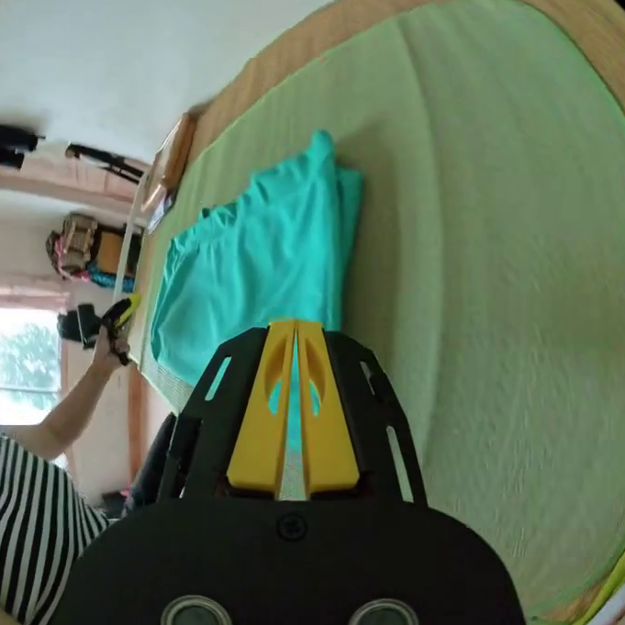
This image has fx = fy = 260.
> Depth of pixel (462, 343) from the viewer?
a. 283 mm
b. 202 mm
b. 202 mm
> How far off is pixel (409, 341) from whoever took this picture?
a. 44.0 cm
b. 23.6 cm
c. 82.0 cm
b. 23.6 cm
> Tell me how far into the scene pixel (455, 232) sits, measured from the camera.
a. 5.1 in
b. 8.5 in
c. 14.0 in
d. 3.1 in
b. 8.5 in
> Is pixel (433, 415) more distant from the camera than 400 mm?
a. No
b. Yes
a. No
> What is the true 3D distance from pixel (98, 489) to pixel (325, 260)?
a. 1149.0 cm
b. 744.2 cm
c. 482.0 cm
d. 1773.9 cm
c. 482.0 cm
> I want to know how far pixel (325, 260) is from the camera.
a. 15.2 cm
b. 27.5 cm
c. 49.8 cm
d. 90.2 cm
b. 27.5 cm
